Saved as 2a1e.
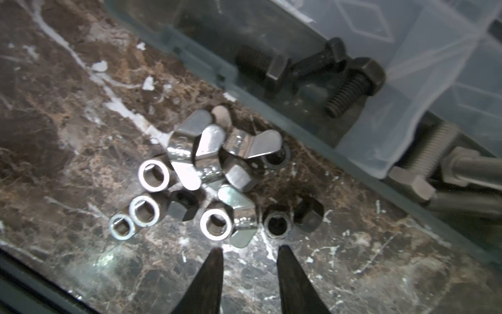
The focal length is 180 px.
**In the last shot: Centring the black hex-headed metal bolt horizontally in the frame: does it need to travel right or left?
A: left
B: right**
A

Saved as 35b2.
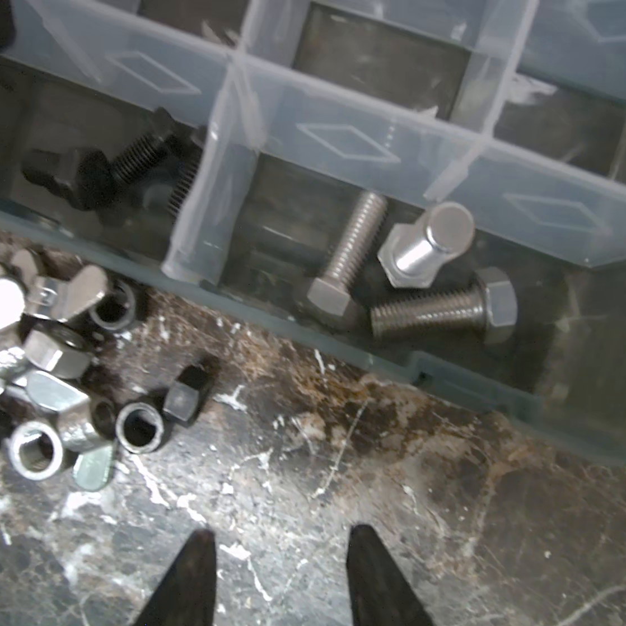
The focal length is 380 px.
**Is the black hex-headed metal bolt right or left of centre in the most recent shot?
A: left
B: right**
A

